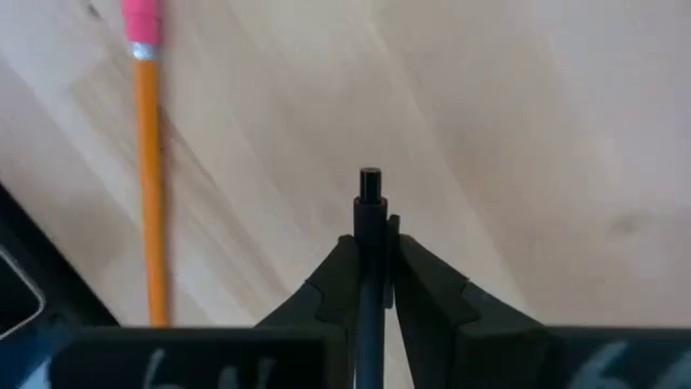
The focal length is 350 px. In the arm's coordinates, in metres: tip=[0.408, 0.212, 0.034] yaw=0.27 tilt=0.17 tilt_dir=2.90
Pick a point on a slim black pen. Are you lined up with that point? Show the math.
Slim black pen: at (370, 200)
Going straight down, the gripper lands at: (378, 252)
Offset right in the picture ≈ -0.003 m
Offset up in the picture ≈ 0.019 m
Picture right, in the arm's axes = (cos(yaw), sin(yaw)) = (cos(0.27), sin(0.27)) = (0.964, 0.267)
Picture up, in the arm's axes = (-sin(yaw), cos(yaw)) = (-0.267, 0.964)
Move = offset right · picture right + offset up · picture up = -0.003 · (0.964, 0.267) + 0.019 · (-0.267, 0.964) = (-0.008, 0.018) m
New position = tip + move = (0.408, 0.212) + (-0.008, 0.018) = (0.400, 0.230) m
Length of the move = √((-0.008)² + 0.018²) = 0.01970 m
Lined up (within 0.02 m)? 0.01970 < 0.02, so yes
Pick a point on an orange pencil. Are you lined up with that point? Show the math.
Orange pencil: at (148, 185)
Going straight down, the gripper lands at: (378, 252)
Offset right in the picture ≈ -0.106 m
Offset up in the picture ≈ 0.008 m
Picture right, in the arm's axes = (cos(yaw), sin(yaw)) = (cos(0.27), sin(0.27)) = (0.964, 0.267)
Picture up, in the arm's axes = (-sin(yaw), cos(yaw)) = (-0.267, 0.964)
Move = offset right · picture right + offset up · picture up = -0.106 · (0.964, 0.267) + 0.008 · (-0.267, 0.964) = (-0.104, -0.021) m
New position = tip + move = (0.408, 0.212) + (-0.104, -0.021) = (0.304, 0.191) m
Length of the move = √((-0.104)² + (-0.021)²) = 0.106 m
Lined up (within 0.02 m)? 0.106 ≥ 0.02, so no
